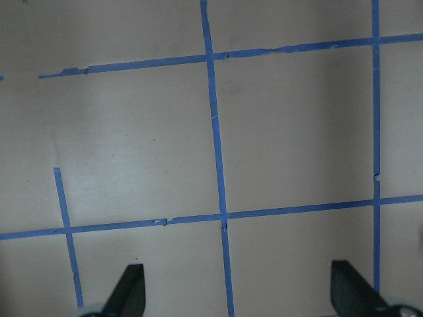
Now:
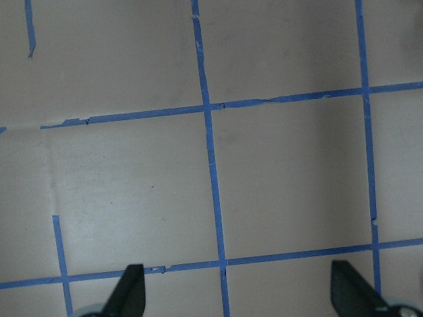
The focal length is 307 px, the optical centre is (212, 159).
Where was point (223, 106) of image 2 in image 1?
[227, 56]
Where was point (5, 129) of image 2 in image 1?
[2, 78]
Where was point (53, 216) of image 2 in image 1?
[55, 169]
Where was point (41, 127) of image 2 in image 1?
[39, 77]
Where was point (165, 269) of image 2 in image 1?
[167, 222]
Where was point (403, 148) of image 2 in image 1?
[411, 103]
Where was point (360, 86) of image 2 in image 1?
[370, 35]
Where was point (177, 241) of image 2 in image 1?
[179, 194]
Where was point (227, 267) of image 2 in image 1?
[228, 220]
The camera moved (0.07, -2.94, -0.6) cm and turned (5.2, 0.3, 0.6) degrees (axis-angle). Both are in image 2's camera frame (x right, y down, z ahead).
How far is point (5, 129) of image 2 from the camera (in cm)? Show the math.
Same point in image 1: (2, 78)
Lens distortion: small
Corrected for the turn = (2, 78) rotated by (-5.2, -0.3, -0.6) degrees = (3, 109)
Parallax in y = 109 - 129 = -20 px
Pixels from centre = 109 - 159 = -50 px
Depth = (focal length * move down - pixels from centre * move ahead) / parallax = (307 * (-2.94) - (-50) * (-0.6)) / (-20) = (-902.58 - 30) / (-20) = -932.58 / (-20) = 46.6 cm
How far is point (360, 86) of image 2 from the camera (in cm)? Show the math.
Same point in image 1: (370, 35)
Lens distortion: small
Corrected for the turn = (370, 35) rotated by (-5.2, -0.3, -0.6) degrees = (362, 65)
Parallax in y = 65 - 86 = -21 px
Pixels from centre = 65 - 159 = -94 px
Depth = (focal length * move down - pixels from centre * move ahead) / parallax = (307 * (-2.94) - (-94) * (-0.6)) / (-21) = (-902.58 - 56.4) / (-21) = -958.98 / (-21) = 45.7 cm
